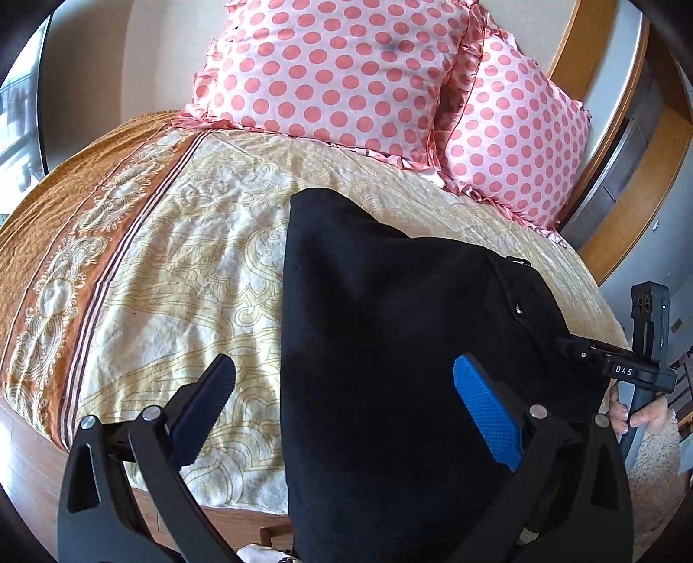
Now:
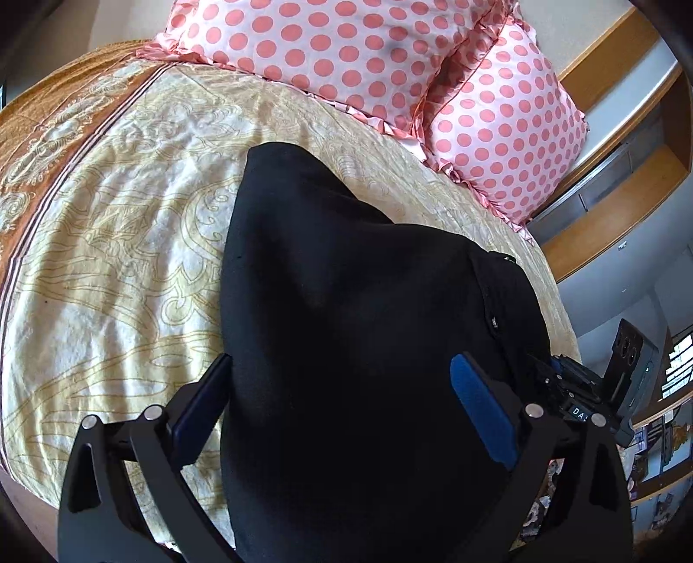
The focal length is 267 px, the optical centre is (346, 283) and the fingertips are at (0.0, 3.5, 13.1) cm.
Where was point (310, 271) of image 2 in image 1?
[351, 277]
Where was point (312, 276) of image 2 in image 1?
[353, 281]
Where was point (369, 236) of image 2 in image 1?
[394, 248]
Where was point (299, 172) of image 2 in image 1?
[335, 207]
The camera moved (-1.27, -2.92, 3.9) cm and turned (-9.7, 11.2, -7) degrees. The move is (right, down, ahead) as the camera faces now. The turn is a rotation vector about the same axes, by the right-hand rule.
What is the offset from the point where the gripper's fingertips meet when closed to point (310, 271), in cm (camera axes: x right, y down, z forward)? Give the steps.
In image 1: (351, 277)
Lens distortion: small
With the camera's turn undone = (351, 277) rotated by (9.7, -11.2, 7) degrees = (301, 228)
Parallax in y = 228 - 271 = -43 px
Pixels from centre = 228 - 283 = -55 px
Depth = (focal length * move down - pixels from centre * move ahead) / parallax = (267 * (-2.92) - (-55) * 3.9) / (-43) = (-779.64 - (-214.5)) / (-43) = -565.14 / (-43) = 13.1 cm
Right of the camera = (x - centre x) * depth / focal length = (310 - 346) * 13.1 / 267 = -1.8 cm
Down from the camera = (y - centre y) * depth / focal length = (271 - 283) * 13.1 / 267 = -0.6 cm
Offset = (right, down, depth) - fingertips = (-1.8, -0.6, 13.1) - (0.0, 3.5, 13.1) = (-1.8, -4.1, 0.0) cm
Between the fingers? no
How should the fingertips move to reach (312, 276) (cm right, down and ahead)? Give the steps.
In image 1: (353, 281)
Lens distortion: small
With the camera's turn undone = (353, 281) rotated by (9.7, -11.2, 7) degrees = (303, 233)
Parallax in y = 233 - 276 = -43 px
Pixels from centre = 233 - 283 = -50 px
Depth = (focal length * move down - pixels from centre * move ahead) / parallax = (267 * (-2.92) - (-50) * 3.9) / (-43) = (-779.64 - (-195)) / (-43) = -584.64 / (-43) = 13.6 cm
Right of the camera = (x - centre x) * depth / focal length = (312 - 346) * 13.6 / 267 = -1.7 cm
Down from the camera = (y - centre y) * depth / focal length = (276 - 283) * 13.6 / 267 = -0.4 cm
Offset = (right, down, depth) - fingertips = (-1.7, -0.4, 13.6) - (0.0, 3.5, 13.1) = (-1.7, -3.9, 0.5) cm
Between the fingers? no
